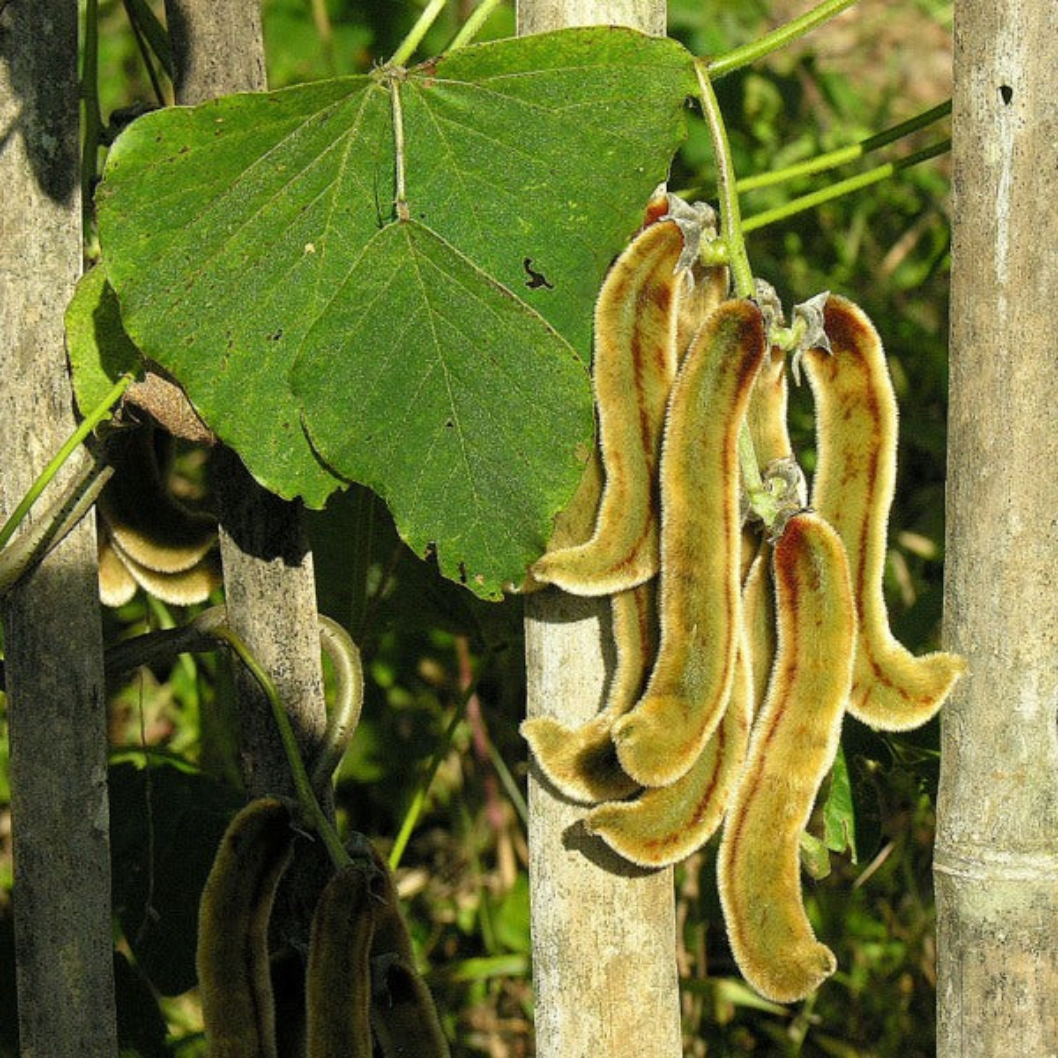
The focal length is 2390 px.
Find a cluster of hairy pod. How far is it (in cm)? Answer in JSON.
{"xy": [727, 586], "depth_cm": 38.5}
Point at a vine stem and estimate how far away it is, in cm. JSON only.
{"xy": [737, 274], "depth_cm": 39.1}
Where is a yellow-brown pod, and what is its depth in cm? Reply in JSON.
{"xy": [699, 551], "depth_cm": 38.6}
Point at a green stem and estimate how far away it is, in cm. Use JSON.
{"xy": [290, 750], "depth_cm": 43.5}
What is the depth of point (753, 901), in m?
0.39
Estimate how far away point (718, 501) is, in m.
0.39
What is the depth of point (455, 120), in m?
0.40
